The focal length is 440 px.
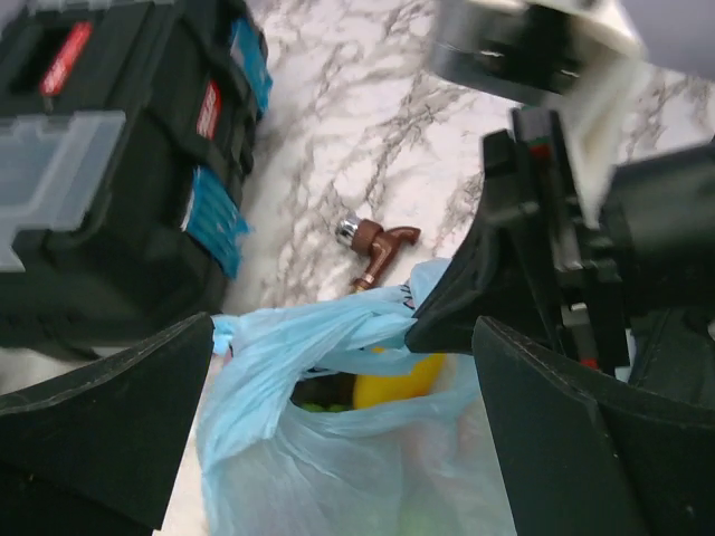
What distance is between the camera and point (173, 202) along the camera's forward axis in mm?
343

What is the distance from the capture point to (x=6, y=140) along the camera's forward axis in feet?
1.017

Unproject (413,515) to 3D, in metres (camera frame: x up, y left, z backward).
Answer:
(-0.147, -0.032, -0.263)

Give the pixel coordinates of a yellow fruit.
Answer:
(397, 385)

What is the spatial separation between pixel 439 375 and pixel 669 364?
0.810 feet

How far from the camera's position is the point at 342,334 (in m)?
0.227

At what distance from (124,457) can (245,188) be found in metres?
0.482

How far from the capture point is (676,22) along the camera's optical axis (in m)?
0.568

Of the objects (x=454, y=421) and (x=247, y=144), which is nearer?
(x=454, y=421)

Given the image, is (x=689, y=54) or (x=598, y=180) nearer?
(x=598, y=180)

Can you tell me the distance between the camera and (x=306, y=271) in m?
0.477

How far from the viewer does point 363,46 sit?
671mm

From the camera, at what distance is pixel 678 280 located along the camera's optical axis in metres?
0.138

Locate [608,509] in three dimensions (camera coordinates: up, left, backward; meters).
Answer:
(-0.039, -0.041, -0.071)

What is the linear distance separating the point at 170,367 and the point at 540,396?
0.310 feet

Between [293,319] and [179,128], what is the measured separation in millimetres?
218

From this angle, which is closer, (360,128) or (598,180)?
(598,180)

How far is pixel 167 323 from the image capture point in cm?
33.0
